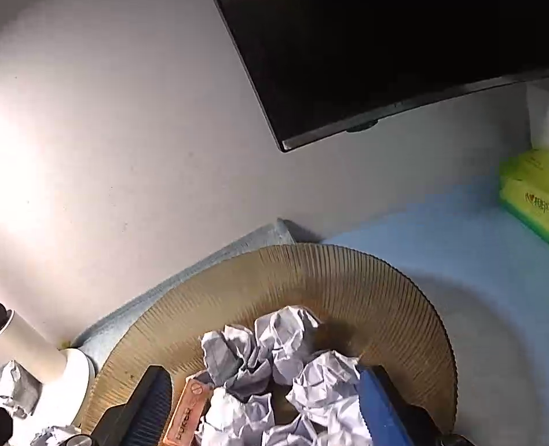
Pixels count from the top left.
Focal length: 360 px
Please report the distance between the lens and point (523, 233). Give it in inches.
Approx. 12.3 inches.
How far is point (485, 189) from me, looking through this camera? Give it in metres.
Approx. 0.390 metres.
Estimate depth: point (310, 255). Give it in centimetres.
Approx. 29.7 centimetres.
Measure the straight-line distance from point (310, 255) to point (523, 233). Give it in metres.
Approx. 0.237 metres.
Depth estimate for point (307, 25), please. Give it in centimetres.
Approx. 20.5 centimetres.
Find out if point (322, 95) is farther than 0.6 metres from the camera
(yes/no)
No.
